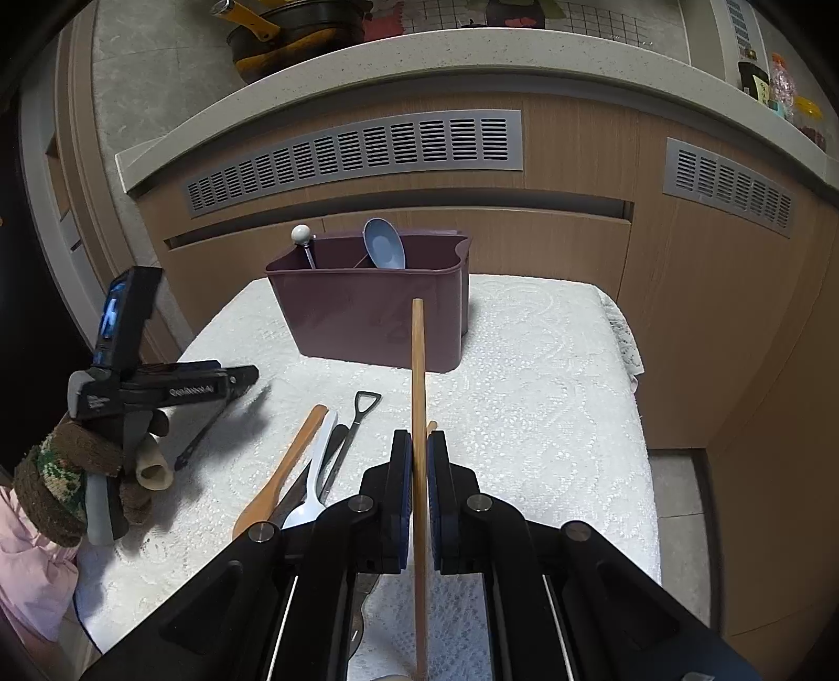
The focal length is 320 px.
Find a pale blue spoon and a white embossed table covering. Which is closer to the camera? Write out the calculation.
Pale blue spoon: at (384, 243), depth ≈ 29.3 cm
White embossed table covering: at (551, 419), depth ≈ 24.3 cm
Comparison: 24.3 < 29.3
Answer: white embossed table covering
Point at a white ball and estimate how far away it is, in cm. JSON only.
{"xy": [301, 234], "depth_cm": 30.8}
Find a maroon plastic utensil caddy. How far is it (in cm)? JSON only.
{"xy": [366, 314], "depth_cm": 27.3}
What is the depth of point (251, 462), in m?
0.239
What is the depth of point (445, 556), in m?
0.062
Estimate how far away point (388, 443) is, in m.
0.247
